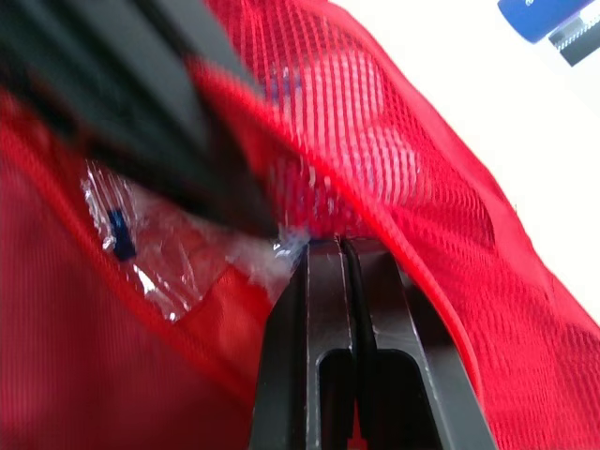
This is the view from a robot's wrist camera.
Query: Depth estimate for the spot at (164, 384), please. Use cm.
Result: 7.4
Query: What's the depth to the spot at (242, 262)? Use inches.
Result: 3.3
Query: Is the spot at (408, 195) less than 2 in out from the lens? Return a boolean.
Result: false
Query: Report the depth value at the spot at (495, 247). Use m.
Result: 0.123
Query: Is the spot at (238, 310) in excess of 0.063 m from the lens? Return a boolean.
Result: true
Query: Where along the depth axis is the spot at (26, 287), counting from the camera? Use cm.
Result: 7.2
